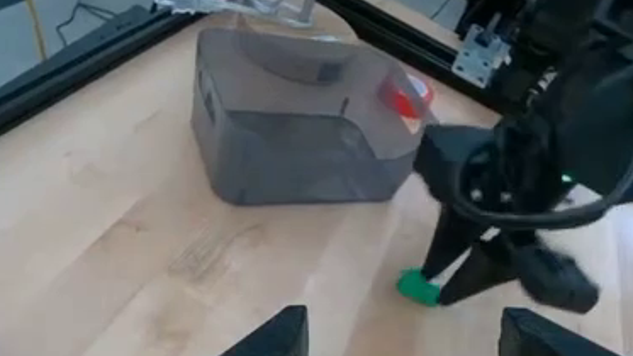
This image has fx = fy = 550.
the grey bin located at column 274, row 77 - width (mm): 212
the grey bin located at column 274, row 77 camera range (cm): 54.7
